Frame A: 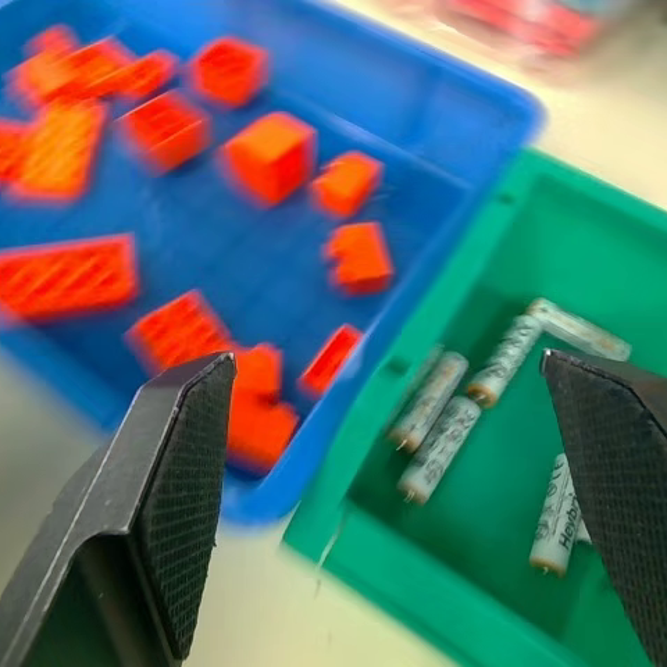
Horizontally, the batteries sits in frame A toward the right.
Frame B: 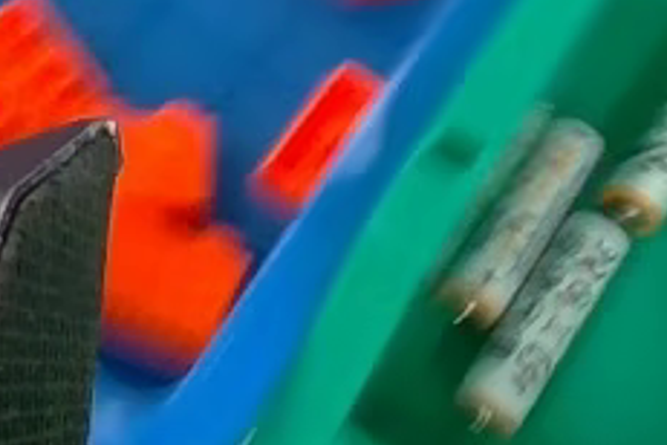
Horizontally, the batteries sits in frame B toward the right.
